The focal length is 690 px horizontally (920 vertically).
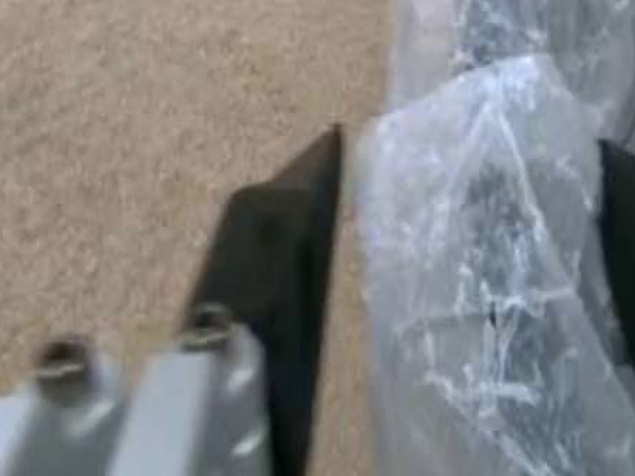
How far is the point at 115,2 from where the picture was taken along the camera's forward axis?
0.396 metres

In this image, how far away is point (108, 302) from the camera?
0.357 meters

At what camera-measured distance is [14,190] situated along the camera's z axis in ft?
1.257

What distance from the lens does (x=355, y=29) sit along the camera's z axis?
1.180ft

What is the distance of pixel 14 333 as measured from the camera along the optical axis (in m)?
0.364

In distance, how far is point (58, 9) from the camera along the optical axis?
15.90 inches

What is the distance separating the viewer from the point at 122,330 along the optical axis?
35.3cm

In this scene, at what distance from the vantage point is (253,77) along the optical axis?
367mm

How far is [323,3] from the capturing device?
1.203ft

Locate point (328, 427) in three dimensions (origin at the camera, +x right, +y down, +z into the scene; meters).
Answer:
(0.007, 0.065, 0.323)

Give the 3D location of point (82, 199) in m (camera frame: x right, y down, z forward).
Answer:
(-0.117, -0.016, 0.373)

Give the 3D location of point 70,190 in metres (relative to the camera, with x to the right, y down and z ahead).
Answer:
(-0.125, -0.019, 0.376)
